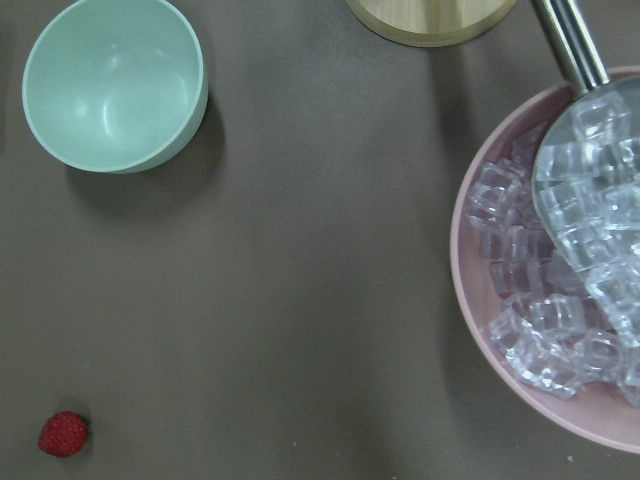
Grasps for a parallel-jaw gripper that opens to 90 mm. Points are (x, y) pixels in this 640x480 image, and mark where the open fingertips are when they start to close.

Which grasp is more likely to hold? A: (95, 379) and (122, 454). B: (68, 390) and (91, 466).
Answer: B

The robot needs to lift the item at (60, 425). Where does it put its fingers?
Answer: [[61, 397], [85, 465]]

